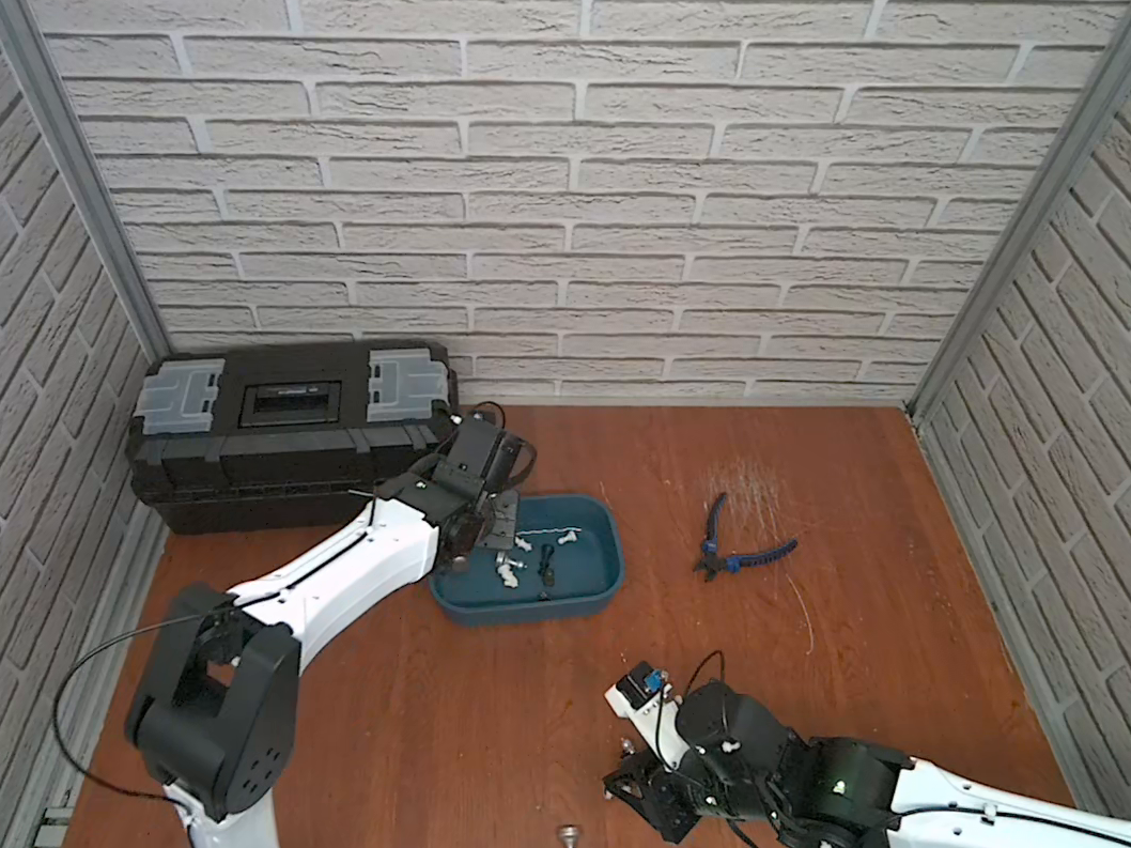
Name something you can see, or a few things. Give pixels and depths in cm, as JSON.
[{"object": "blue handled pliers", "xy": [711, 563], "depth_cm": 103.2}]
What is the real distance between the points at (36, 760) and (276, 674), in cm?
64.2
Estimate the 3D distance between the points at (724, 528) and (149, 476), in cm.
75.8
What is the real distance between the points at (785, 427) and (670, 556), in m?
0.328
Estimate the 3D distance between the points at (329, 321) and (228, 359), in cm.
18.0
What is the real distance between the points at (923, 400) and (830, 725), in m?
0.596
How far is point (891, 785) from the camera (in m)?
0.561
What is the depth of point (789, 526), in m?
1.087
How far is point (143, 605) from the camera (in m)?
1.008
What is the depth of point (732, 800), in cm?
64.6
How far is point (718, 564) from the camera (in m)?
1.029
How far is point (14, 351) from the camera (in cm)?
84.6
